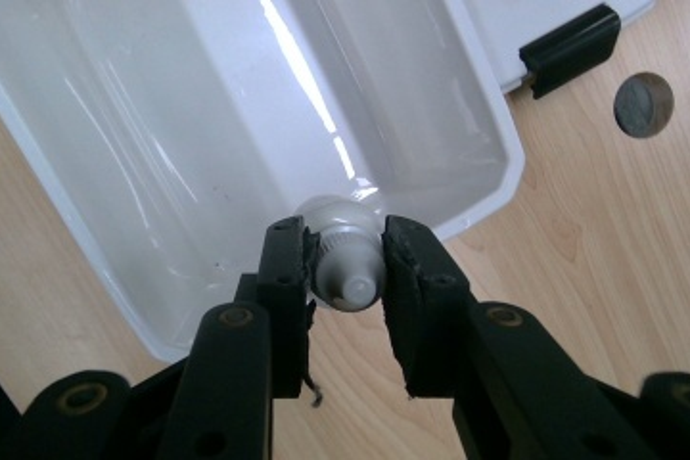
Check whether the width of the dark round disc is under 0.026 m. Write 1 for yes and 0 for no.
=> 0
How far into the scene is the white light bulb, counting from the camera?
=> 0.101 m.
